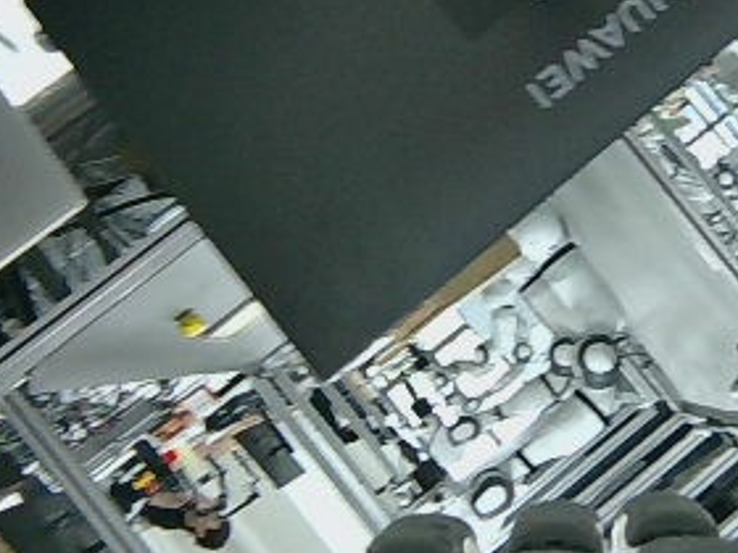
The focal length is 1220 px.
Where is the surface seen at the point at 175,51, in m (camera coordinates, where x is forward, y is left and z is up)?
(0.776, 0.118, 0.140)

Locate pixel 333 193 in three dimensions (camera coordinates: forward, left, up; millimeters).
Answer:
(749, 21, 50)

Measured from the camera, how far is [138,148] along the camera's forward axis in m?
0.788

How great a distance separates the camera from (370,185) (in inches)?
29.22

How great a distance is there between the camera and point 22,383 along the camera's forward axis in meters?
2.241

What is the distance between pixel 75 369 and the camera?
8.042ft

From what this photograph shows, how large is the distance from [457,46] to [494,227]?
0.363ft

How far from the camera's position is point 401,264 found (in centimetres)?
74.1

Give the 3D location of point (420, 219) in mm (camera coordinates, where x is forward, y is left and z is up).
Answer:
(736, -31, 34)

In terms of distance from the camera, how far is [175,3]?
776mm

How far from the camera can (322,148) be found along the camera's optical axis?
749mm

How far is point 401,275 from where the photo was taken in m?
0.741

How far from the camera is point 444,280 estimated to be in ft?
2.418

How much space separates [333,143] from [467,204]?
0.296ft
